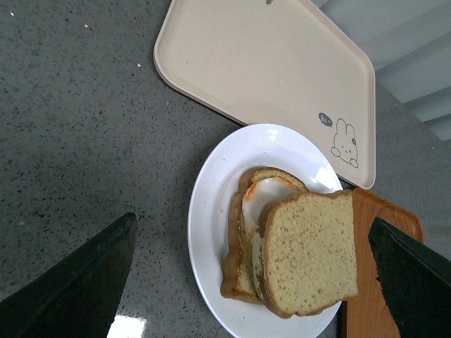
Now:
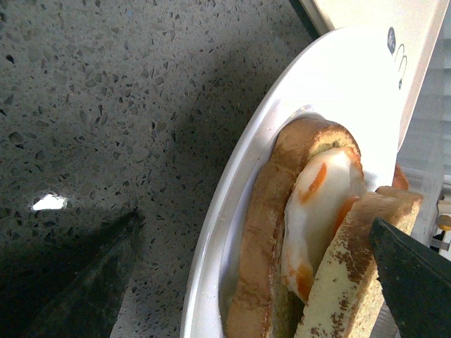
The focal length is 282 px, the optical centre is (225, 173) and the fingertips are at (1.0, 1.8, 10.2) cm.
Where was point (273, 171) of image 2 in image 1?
[237, 193]
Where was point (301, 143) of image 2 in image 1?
[247, 178]
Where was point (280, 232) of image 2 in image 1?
[241, 217]
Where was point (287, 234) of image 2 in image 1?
[245, 218]
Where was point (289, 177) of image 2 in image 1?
[242, 194]
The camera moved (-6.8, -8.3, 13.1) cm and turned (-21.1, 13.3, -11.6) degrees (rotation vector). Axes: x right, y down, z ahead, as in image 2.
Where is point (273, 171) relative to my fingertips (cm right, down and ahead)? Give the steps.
Match in image 1: (237, 193)
Lens distortion: small
Corrected for the turn = (237, 193) rotated by (21.1, -13.3, 11.6) degrees = (176, 81)
Shift in x = 176 - 273 = -97 px
Pixels from centre = 176 - 225 = -49 px
Depth = (focal length × move right - pixels from centre × move ahead) / shift = (282 × (-6.8) - (-49) × 13.1) / (-97) = (-1917.6 - (-641.9)) / (-97) = -1275.7 / (-97) = 13.2 cm
Right of the camera = (x - centre x) × depth / focal length = (273 - 225) × 13.2 / 282 = 2.2 cm
Down from the camera = (y - centre y) × depth / focal length = (171 - 173) × 13.2 / 282 = -0.1 cm
From the fingertips = (right, down, depth) - fingertips = (2.2, -0.1, 13.2) - (1.0, 1.8, 10.2) = (1.2, -1.9, 3.0) cm
Between the fingers? no
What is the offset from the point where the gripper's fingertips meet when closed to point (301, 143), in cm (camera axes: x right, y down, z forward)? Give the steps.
Match in image 1: (247, 178)
Lens distortion: small
Corrected for the turn = (247, 178) rotated by (21.1, -13.3, 11.6) degrees = (190, 67)
Shift in x = 190 - 301 = -111 px
Pixels from centre = 190 - 225 = -35 px
Depth = (focal length × move right - pixels from centre × move ahead) / shift = (282 × (-6.8) - (-35) × 13.1) / (-111) = (-1917.6 - (-458.5)) / (-111) = -1459.1 / (-111) = 13.1 cm
Right of the camera = (x - centre x) × depth / focal length = (301 - 225) × 13.1 / 282 = 3.5 cm
Down from the camera = (y - centre y) × depth / focal length = (143 - 173) × 13.1 / 282 = -1.4 cm
From the fingertips = (right, down, depth) - fingertips = (3.5, -1.4, 13.1) - (1.0, 1.8, 10.2) = (2.5, -3.2, 2.9) cm
Between the fingers? no
